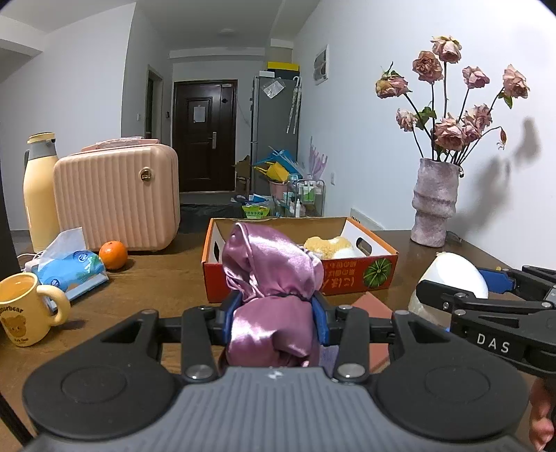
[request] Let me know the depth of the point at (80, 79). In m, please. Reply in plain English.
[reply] Roughly 1.83 m.
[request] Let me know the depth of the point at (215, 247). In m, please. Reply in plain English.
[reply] Roughly 0.47 m.
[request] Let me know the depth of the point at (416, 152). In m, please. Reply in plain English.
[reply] Roughly 0.98 m.
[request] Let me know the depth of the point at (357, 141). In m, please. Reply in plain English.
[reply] Roughly 1.53 m.
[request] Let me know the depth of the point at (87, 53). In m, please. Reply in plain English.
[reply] Roughly 1.74 m.
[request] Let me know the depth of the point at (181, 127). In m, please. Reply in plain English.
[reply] Roughly 4.21 m.
